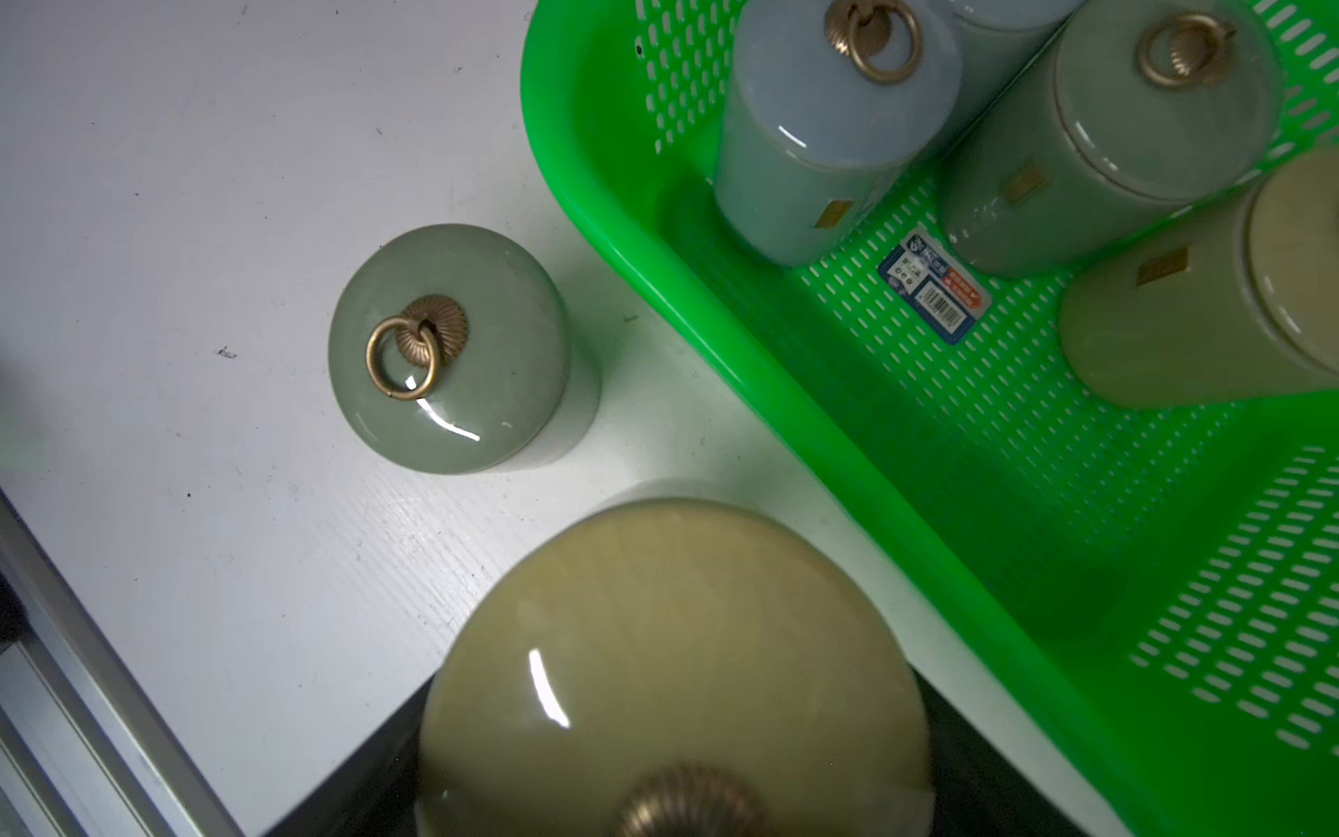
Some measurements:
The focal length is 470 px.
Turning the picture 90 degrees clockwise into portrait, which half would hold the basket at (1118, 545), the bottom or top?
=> Bottom.
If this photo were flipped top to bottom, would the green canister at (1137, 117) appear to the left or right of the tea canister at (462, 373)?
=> Right.
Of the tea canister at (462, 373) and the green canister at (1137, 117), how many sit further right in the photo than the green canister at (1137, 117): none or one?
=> None.
